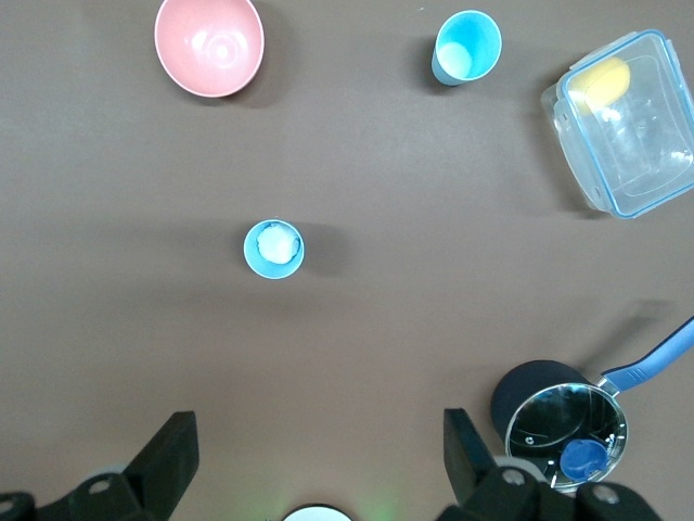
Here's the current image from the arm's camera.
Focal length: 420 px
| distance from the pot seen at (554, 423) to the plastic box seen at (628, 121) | 0.419 m. |
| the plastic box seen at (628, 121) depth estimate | 0.526 m. |
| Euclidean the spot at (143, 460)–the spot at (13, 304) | 0.689 m. |
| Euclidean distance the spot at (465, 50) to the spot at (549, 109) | 0.139 m. |
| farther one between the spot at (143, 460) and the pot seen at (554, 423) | The pot seen at (554, 423). |
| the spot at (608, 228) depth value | 0.608 m. |
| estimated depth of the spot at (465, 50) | 0.556 m. |
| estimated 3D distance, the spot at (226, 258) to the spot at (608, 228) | 0.563 m. |
